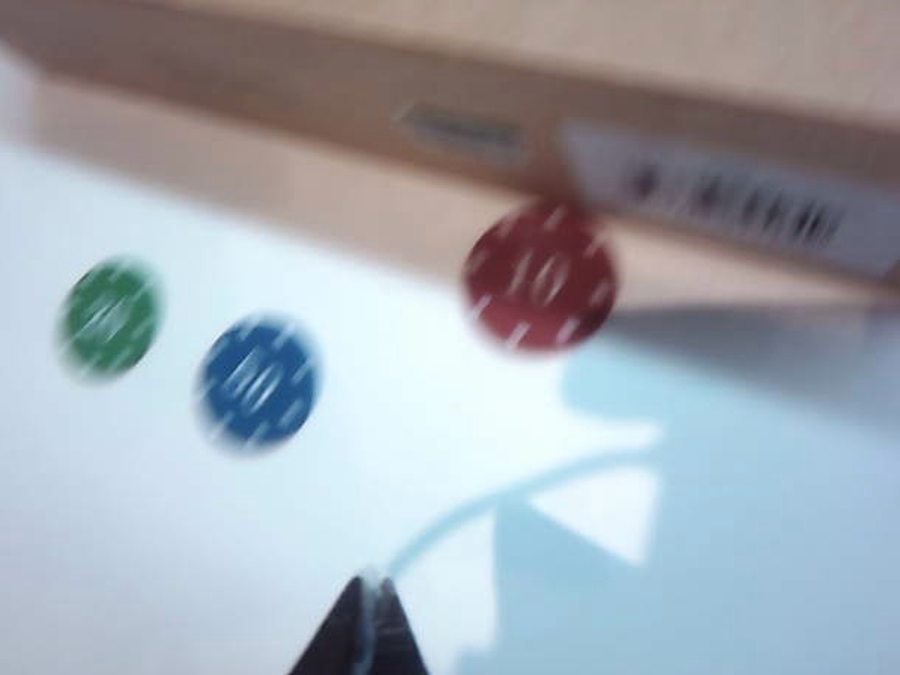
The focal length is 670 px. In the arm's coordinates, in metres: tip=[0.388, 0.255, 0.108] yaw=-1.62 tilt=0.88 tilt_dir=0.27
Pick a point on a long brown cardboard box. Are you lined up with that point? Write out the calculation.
Long brown cardboard box: pixel (710, 97)
Spot straight below the gripper: (504, 552)
Offset right in the image ≈ 0.050 m
Offset up in the image ≈ 0.067 m
Image right, in the arm's axes = (cos(yaw), sin(yaw)) = (cos(-1.62), sin(-1.62)) = (-0.049, -0.999)
Image up, in the arm's axes = (-sin(yaw), cos(yaw)) = (0.999, -0.049)
Move = offset right * image right + offset up * image up = 0.050 * (-0.049, -0.999) + 0.067 * (0.999, -0.049) = (0.064, -0.053) m
Goal = tip + move = (0.388, 0.255) + (0.064, -0.053) = (0.452, 0.202) m
Distance to move = sqrt(0.064^2 + (-0.053)^2) = 0.083 m
Lined up (within 0.02 m)? 0.083 >= 0.02, so no
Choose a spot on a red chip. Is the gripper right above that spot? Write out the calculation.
Red chip: pixel (538, 273)
Spot straight below the gripper: (504, 552)
Offset right in the image ≈ 0.011 m
Offset up in the image ≈ 0.066 m
Image right, in the arm's axes = (cos(yaw), sin(yaw)) = (cos(-1.62), sin(-1.62)) = (-0.049, -0.999)
Image up, in the arm's axes = (-sin(yaw), cos(yaw)) = (0.999, -0.049)
Move = offset right * image right + offset up * image up = 0.011 * (-0.049, -0.999) + 0.066 * (0.999, -0.049) = (0.065, -0.014) m
Goal = tip + move = (0.388, 0.255) + (0.065, -0.014) = (0.453, 0.241) m
Distance to move = sqrt(0.065^2 + (-0.014)^2) = 0.066 m
Lined up (within 0.02 m)? 0.066 >= 0.02, so no
